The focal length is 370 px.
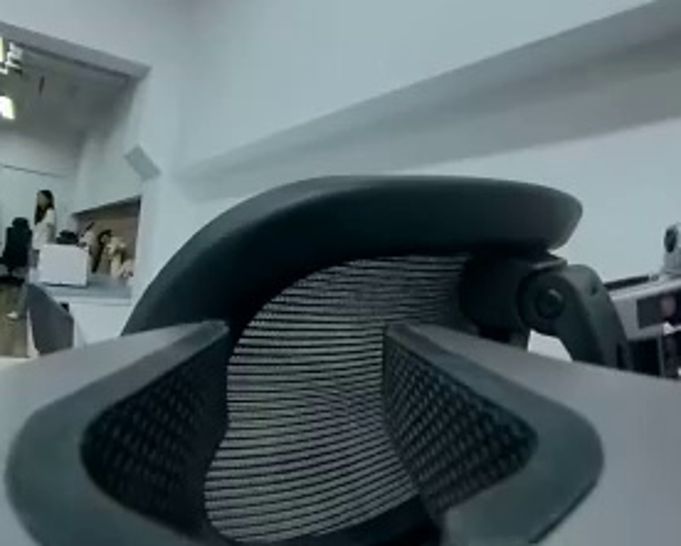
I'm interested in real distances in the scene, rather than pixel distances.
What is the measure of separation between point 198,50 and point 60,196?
366.2 cm

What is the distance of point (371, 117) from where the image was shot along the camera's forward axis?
94.5 cm

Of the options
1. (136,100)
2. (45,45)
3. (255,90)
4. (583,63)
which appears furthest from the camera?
(136,100)

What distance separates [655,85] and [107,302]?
221.3 cm

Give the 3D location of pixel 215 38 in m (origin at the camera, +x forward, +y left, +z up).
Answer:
(1.493, 0.610, 1.112)

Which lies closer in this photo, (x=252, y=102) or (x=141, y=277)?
(x=252, y=102)

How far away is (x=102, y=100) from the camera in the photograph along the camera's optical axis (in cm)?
350.6

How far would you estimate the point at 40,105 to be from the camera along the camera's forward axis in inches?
137.71

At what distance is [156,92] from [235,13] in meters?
0.720

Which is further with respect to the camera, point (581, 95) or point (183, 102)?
point (183, 102)

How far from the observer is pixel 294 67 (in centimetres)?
104.4

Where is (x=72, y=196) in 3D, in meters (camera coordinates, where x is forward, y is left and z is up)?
(4.103, 3.462, 0.793)

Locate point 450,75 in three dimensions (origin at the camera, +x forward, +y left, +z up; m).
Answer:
(0.689, -0.240, 0.398)

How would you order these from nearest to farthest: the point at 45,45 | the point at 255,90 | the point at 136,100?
1. the point at 255,90
2. the point at 45,45
3. the point at 136,100

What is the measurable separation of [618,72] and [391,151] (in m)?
0.596

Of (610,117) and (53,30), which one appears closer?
(610,117)

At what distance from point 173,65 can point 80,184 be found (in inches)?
121.48

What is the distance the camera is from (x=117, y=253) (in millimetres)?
2758

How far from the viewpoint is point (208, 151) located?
146.3cm

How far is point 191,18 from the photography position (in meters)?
1.796

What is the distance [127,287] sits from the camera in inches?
91.09

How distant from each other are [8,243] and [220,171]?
13.555ft

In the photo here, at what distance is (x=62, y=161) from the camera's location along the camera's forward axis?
12.849 feet
